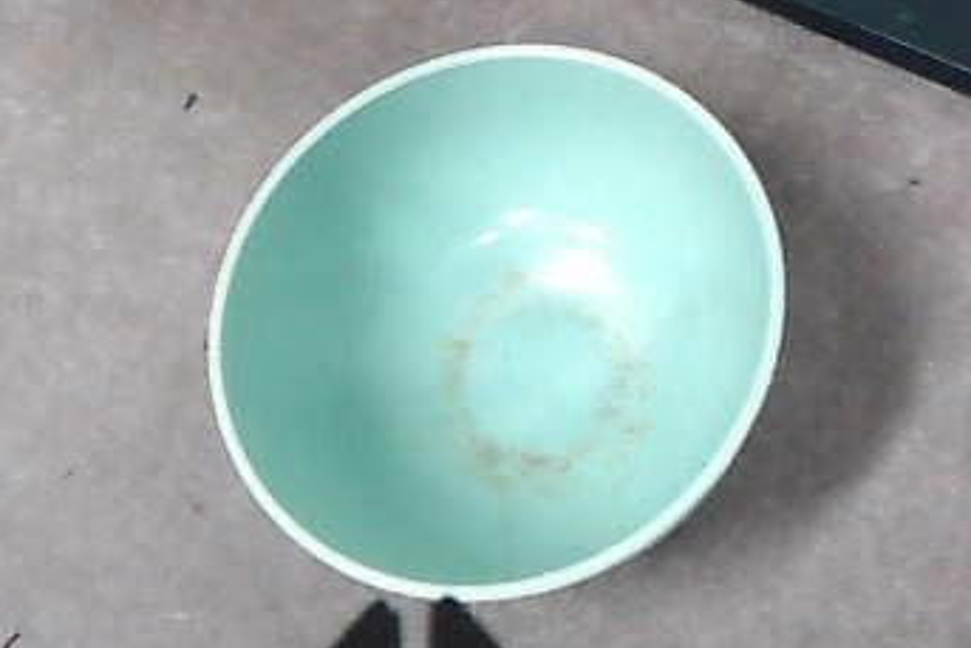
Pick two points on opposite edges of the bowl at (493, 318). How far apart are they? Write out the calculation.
Physical span ≈ 11.6 cm
Edges: (210, 322), (782, 322)
Span in pixels = 782 - 210 = 572 px
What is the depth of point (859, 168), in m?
0.300
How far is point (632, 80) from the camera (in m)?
0.264
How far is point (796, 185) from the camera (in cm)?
30.3
